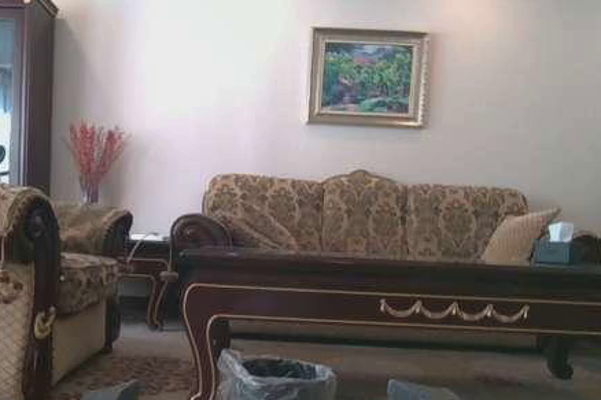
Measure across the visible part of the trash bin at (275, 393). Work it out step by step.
True span ~ 26.0 cm
Edges: (220, 393), (334, 393)
Span in pixels = 334 - 220 = 114 px
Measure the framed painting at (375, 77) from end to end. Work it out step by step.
True span ~ 76.2 cm
Edges: (312, 75), (425, 80)
Span in pixels = sqrt((425 - 312)**2 + (80 - 75)**2) = 113 px
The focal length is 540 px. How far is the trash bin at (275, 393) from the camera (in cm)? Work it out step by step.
Distance = focal length * true span / span in pixels = 540 * 26.0 / 114 = 123.2 cm
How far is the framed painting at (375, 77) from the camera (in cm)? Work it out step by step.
Distance = focal length * true span / span in pixels = 540 * 76.2 / 113 = 364.1 cm
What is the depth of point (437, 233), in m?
3.33
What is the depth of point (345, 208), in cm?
340.4
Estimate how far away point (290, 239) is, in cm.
299.5
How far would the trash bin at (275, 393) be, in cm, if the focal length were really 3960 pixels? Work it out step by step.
Distance = focal length * true span / span in pixels = 3960 * 26.0 / 114 = 903.2 cm
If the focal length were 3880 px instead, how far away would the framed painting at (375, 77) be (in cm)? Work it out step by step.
Distance = focal length * true span / span in pixels = 3880 * 76.2 / 113 = 2616.4 cm
